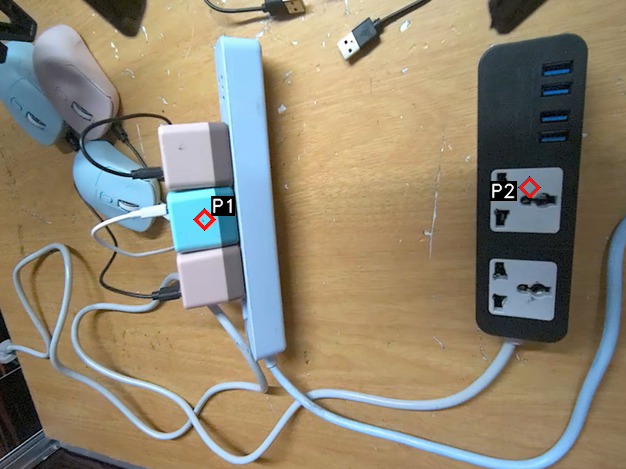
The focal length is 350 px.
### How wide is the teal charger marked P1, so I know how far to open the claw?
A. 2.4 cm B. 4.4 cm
B.

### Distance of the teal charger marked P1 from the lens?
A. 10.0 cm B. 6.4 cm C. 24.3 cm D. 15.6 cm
C.

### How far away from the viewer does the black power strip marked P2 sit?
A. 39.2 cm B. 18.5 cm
B.

